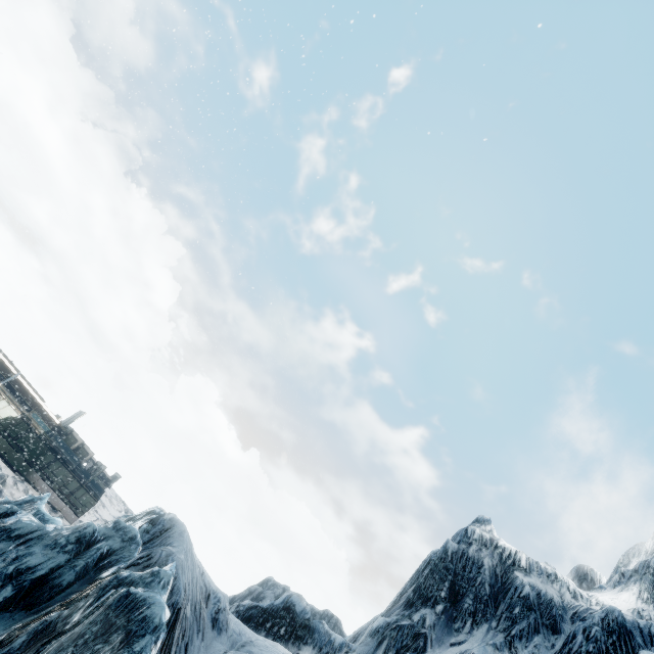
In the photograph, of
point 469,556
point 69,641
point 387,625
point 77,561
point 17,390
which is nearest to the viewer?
point 69,641

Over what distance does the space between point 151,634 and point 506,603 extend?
2004 cm

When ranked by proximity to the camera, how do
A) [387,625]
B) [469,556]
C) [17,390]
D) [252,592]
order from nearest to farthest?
1. [387,625]
2. [469,556]
3. [17,390]
4. [252,592]

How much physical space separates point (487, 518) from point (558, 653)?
1019 cm

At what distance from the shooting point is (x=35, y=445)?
2978cm

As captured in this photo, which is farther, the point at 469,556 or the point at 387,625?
the point at 469,556

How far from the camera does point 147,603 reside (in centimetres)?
538

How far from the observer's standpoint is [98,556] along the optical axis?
6727 millimetres

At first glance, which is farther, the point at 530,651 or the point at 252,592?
the point at 252,592

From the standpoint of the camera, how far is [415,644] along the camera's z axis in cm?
1548

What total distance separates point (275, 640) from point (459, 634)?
904cm

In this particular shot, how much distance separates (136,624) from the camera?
5012 mm

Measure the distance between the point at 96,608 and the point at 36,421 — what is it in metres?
34.8

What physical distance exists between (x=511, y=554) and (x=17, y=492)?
36.7 meters

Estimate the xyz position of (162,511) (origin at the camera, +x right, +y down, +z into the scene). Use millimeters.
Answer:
(-4867, 5473, 9703)

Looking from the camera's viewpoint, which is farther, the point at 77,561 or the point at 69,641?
the point at 77,561

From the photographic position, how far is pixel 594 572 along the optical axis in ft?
95.1

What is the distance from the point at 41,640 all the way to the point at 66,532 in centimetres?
222

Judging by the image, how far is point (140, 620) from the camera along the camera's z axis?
5.06 m

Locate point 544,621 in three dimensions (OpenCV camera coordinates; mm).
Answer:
(10801, 14664, 16266)

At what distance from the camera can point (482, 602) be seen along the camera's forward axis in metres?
17.5

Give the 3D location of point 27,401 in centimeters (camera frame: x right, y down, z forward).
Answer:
(-2859, 706, 3117)

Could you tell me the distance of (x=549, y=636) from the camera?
15562 mm
